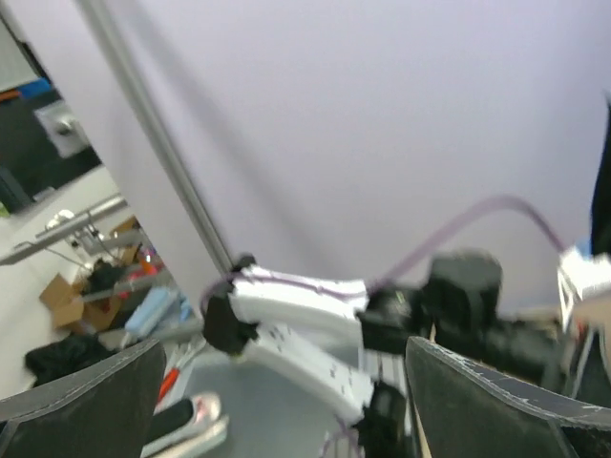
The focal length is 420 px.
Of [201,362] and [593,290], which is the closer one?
[593,290]

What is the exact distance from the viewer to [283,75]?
0.676 meters

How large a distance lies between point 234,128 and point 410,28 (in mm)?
325

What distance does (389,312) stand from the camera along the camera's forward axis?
473 millimetres

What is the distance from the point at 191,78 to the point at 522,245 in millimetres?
676

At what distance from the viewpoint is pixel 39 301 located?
2521mm

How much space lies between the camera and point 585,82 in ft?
2.108

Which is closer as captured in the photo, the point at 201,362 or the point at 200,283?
the point at 200,283

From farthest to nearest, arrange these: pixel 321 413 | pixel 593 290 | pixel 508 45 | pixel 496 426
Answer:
pixel 321 413, pixel 508 45, pixel 593 290, pixel 496 426

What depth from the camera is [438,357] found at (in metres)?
0.111

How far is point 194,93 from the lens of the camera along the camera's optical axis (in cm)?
70.4

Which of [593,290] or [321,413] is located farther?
[321,413]

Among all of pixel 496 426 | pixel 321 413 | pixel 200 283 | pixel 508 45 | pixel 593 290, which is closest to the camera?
pixel 496 426

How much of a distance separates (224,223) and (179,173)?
13.4cm

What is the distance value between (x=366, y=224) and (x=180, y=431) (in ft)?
1.779

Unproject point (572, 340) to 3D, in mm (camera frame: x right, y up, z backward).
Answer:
(249, -104, -392)

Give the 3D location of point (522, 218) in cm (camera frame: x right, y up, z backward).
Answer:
(39.6, 1.8, -77.0)

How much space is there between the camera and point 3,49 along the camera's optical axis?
256.2 cm

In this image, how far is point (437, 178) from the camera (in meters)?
0.745

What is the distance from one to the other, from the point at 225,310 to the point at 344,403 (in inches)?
8.83

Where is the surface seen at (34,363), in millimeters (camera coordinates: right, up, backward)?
(-1559, -772, -2289)

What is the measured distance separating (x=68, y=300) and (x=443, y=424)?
3071mm

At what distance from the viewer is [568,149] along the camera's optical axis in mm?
698
